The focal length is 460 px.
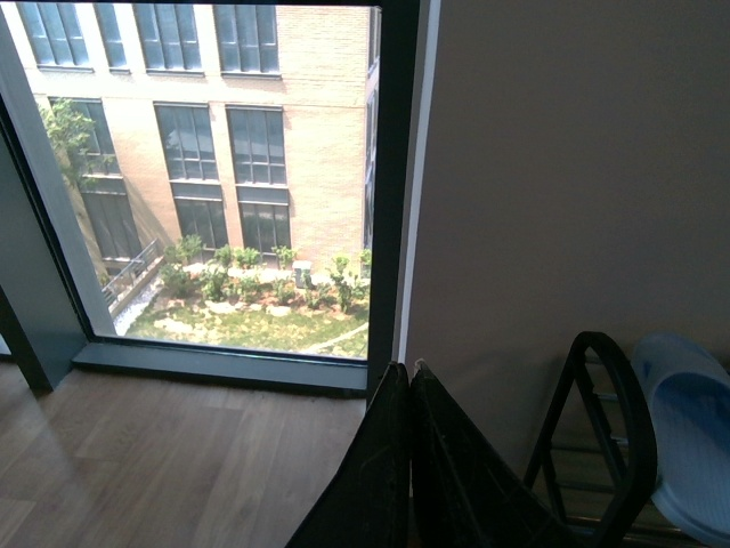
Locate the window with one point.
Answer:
(211,170)

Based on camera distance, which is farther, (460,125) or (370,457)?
(460,125)

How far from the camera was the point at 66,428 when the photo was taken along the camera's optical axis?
0.995 m

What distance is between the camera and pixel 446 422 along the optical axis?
76 mm

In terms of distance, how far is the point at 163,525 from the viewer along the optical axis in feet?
2.720

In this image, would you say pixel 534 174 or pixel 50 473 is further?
pixel 50 473

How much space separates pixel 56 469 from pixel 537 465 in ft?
3.025

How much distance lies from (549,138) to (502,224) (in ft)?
0.319

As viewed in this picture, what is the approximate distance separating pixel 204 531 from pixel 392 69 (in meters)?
0.832

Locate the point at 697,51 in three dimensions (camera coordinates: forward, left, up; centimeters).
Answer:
(37.4, -27.6, 18.9)

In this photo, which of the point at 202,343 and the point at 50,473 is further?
the point at 202,343

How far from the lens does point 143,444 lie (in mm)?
967

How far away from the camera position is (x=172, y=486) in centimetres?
89.1

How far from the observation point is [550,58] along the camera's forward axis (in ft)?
1.272

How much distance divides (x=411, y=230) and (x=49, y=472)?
0.910 m

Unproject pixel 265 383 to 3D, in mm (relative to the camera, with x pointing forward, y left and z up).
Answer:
(1113, 243, -252)

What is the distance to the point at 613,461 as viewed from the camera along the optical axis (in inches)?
16.41

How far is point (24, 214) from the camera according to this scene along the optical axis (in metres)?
0.931
